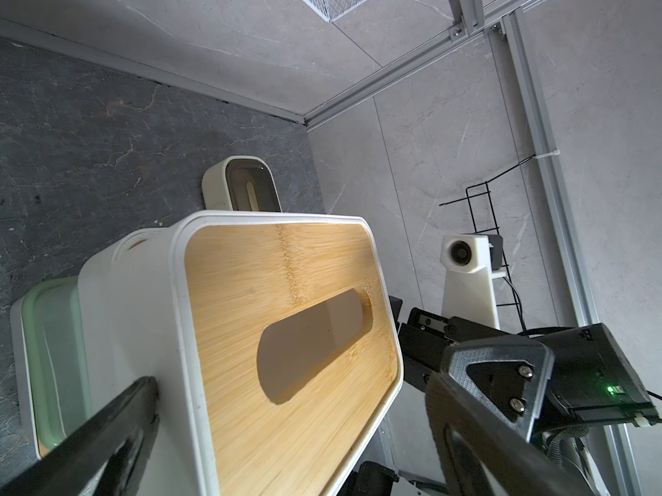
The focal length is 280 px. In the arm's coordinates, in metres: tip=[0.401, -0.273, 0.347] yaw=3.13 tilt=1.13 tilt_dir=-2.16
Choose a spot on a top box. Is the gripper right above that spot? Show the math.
Top box: pixel (242, 301)
Spot straight below the gripper: (254, 390)
Gap right in the image ~ -0.009 m
Gap up in the image ~ 0.031 m
Image right, in the arm's axes = (cos(yaw), sin(yaw)) = (cos(3.13), sin(3.13)) = (-1.000, 0.012)
Image up, in the arm's axes = (-sin(yaw), cos(yaw)) = (-0.012, -1.000)
Move = gap right * image right + gap up * image up = -0.009 * (-1.000, 0.012) + 0.031 * (-0.012, -1.000) = (0.009, -0.031) m
Goal = tip + move = (0.401, -0.273) + (0.009, -0.031) = (0.410, -0.304) m
Length of the move = sqrt(0.009**2 + (-0.031)**2) = 0.032 m
Lined up (within 0.02 m)? 0.032 >= 0.02, so no
